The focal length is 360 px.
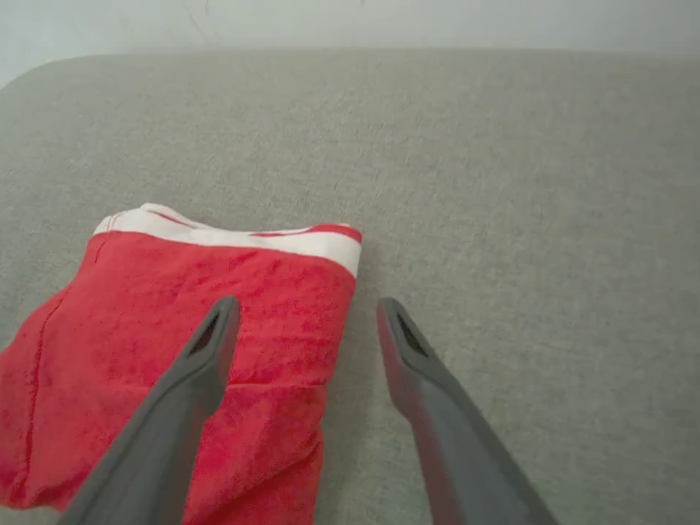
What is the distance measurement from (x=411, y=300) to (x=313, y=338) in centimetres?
5.9

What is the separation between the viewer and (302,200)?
0.739ft

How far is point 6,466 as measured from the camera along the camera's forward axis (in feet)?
0.43

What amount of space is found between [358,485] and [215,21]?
595mm

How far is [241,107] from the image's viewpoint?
294 millimetres

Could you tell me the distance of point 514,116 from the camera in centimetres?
25.3

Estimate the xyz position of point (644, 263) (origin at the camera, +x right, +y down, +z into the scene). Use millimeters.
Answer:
(139, 1, 184)

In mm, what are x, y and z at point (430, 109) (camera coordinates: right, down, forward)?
(57, -111, 267)

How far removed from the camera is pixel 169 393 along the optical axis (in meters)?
0.07

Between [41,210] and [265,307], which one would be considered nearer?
[265,307]

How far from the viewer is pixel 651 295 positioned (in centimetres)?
17.5

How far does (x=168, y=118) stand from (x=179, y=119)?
12 mm

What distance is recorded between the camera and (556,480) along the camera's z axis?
0.472ft

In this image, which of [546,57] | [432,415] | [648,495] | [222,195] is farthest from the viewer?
[546,57]

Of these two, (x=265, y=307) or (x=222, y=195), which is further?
(x=222, y=195)

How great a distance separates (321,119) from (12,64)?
912 mm

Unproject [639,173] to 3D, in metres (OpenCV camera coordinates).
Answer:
(0.161, -0.050, 0.216)

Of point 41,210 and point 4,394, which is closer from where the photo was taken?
point 4,394

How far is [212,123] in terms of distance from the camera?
0.936 ft

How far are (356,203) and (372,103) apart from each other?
0.345 ft

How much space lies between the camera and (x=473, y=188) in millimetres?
218

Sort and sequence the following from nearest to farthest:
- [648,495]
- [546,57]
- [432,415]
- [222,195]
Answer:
1. [432,415]
2. [648,495]
3. [222,195]
4. [546,57]

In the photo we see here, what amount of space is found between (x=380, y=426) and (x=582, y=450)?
3.04 inches
